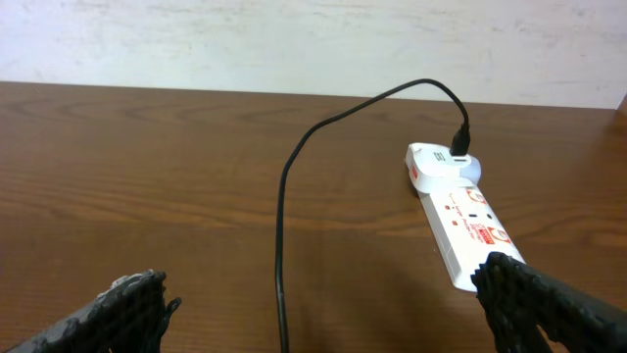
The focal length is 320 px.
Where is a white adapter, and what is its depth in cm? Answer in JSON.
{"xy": [466, 226], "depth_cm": 28.7}
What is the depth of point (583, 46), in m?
0.528
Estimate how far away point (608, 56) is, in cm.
53.4
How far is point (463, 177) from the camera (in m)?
0.331
